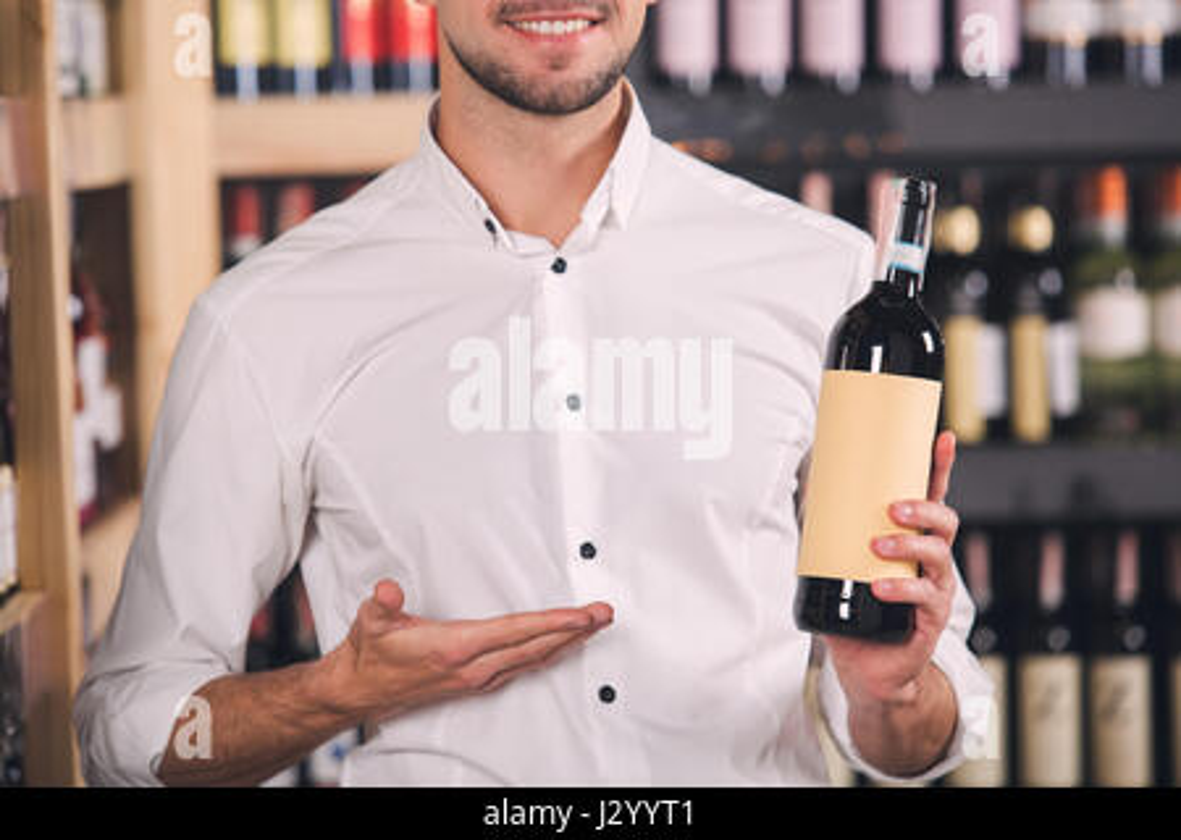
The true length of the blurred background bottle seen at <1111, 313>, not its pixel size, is 0.28 m.
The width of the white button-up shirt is 0.49 m.
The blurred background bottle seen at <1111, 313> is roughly 0.08 m across.
